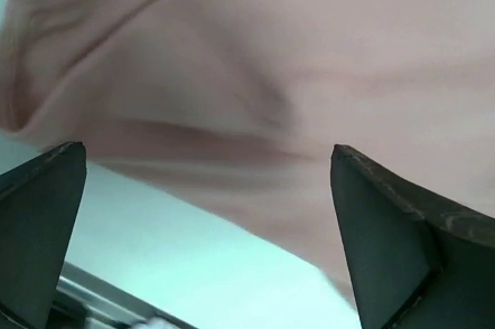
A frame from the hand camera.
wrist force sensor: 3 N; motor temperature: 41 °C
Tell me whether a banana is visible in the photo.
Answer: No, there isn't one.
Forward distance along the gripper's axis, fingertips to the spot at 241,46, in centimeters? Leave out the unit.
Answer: 4.5
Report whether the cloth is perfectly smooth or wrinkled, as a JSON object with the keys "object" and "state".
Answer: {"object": "cloth", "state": "wrinkled"}
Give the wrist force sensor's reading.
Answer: The wrist force sensor reads 3 N.
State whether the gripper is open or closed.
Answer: Open
